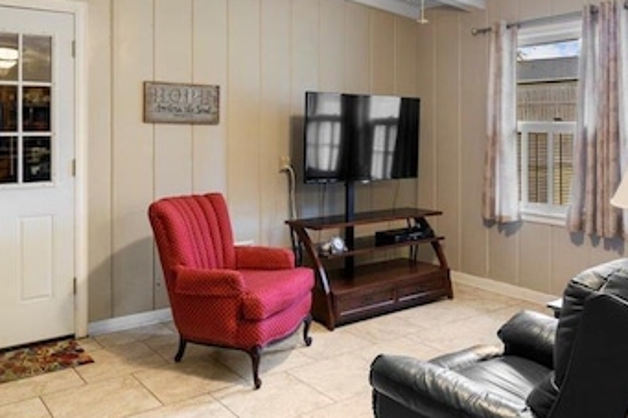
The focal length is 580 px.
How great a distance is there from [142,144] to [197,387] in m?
1.63

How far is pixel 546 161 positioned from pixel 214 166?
2.67 metres

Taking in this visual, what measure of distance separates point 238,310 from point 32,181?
1.52 metres

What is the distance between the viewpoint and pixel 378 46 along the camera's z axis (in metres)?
5.11

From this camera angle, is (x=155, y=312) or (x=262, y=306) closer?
(x=262, y=306)

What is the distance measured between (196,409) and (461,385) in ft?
5.19

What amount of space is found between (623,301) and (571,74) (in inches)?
141

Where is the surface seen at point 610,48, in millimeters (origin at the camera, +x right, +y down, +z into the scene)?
(2093, -1137, 3954)

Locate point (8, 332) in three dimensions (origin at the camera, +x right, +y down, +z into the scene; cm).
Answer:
(-180, 71, 352)

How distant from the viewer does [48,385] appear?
313 cm

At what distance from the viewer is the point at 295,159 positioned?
4.64 m

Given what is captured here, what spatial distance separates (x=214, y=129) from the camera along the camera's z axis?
416 centimetres

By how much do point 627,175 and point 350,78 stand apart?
274cm

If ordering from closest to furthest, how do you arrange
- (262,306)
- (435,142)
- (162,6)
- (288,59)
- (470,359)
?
(470,359) < (262,306) < (162,6) < (288,59) < (435,142)

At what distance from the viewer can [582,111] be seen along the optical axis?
4184mm

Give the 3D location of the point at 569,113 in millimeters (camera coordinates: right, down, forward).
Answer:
(2023, -768, 4490)

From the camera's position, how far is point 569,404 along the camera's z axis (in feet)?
4.89

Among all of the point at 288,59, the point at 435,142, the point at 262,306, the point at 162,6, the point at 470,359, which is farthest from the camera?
the point at 435,142

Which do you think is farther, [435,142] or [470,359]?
[435,142]

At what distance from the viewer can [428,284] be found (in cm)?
466

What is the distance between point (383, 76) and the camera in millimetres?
5200

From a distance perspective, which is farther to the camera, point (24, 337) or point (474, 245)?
point (474, 245)

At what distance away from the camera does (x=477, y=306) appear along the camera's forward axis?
463 cm
